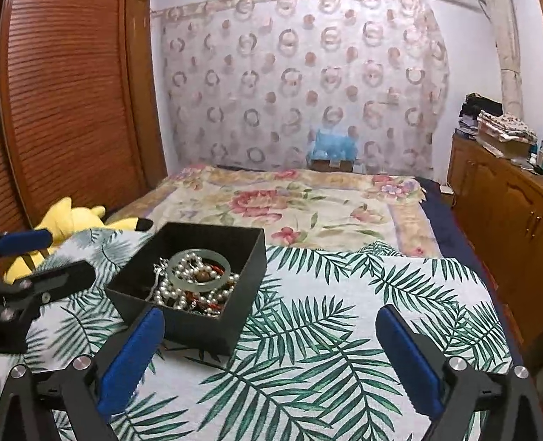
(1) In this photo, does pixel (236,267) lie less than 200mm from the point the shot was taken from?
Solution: nope
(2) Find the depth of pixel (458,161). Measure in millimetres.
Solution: around 1589mm
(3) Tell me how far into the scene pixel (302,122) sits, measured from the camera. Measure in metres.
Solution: around 1.932m
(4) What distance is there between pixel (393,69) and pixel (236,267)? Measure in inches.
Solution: around 76.6in
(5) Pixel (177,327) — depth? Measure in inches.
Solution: around 7.9in
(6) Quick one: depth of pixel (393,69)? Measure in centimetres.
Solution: around 154.4cm
